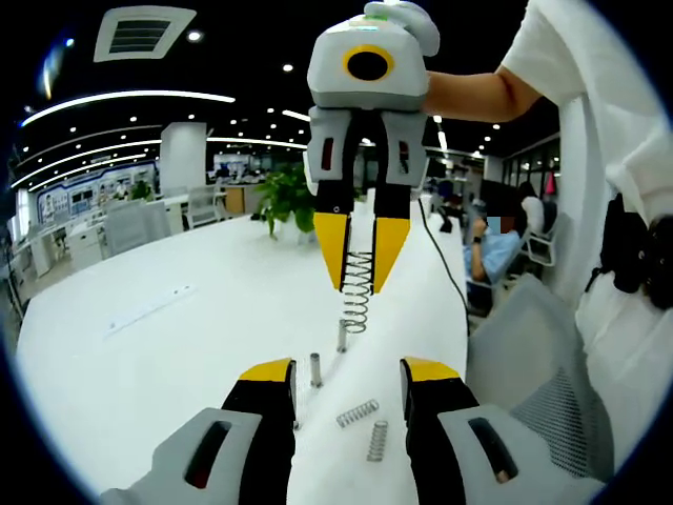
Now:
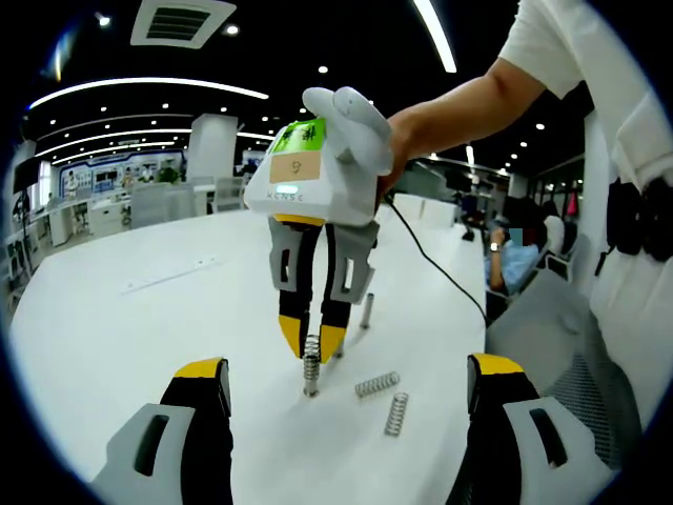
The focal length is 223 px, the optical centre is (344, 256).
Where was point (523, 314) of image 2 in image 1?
[503, 323]
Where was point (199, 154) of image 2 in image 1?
[170, 164]
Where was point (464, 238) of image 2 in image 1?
[442, 230]
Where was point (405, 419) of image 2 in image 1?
[386, 445]
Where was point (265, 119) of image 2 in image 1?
[233, 122]
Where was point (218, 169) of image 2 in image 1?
[190, 178]
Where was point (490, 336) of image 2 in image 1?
[472, 348]
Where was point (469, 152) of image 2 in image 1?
[441, 137]
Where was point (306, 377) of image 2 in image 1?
hidden
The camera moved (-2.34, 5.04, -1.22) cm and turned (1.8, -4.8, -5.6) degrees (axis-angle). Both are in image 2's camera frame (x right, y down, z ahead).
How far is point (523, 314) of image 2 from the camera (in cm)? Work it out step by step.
Match in image 1: (503, 323)
Lens distortion: too large to triangulate
Depth ≈ 27.4 cm
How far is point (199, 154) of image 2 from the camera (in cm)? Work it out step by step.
Match in image 1: (170, 164)
Lens distortion: too large to triangulate
Depth ≈ 415.3 cm
